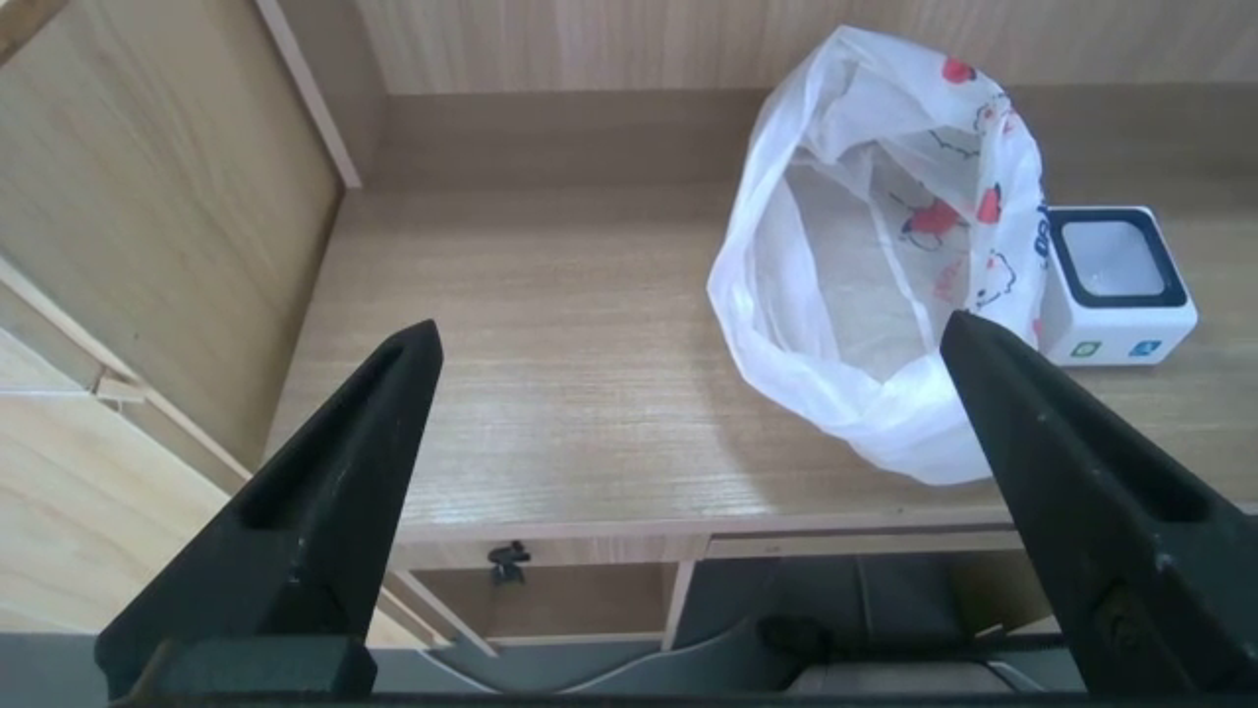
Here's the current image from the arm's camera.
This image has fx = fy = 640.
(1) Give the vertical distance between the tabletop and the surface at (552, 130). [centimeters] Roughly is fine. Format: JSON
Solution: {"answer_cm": 0}
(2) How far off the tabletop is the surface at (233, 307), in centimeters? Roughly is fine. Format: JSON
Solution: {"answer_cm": 5}
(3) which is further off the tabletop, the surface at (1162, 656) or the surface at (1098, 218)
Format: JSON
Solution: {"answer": "surface at (1162, 656)"}
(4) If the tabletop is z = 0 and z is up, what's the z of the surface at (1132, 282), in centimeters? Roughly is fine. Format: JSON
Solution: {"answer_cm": 6}
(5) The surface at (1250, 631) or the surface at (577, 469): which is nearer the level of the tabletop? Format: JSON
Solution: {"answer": "surface at (577, 469)"}
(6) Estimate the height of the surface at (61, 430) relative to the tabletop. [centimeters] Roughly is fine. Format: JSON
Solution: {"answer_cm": 6}
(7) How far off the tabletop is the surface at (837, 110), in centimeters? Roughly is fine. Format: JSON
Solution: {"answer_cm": 8}
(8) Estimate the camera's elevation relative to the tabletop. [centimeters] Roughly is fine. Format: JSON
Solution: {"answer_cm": 41}
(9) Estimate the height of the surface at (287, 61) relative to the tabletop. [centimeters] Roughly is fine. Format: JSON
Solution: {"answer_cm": 13}
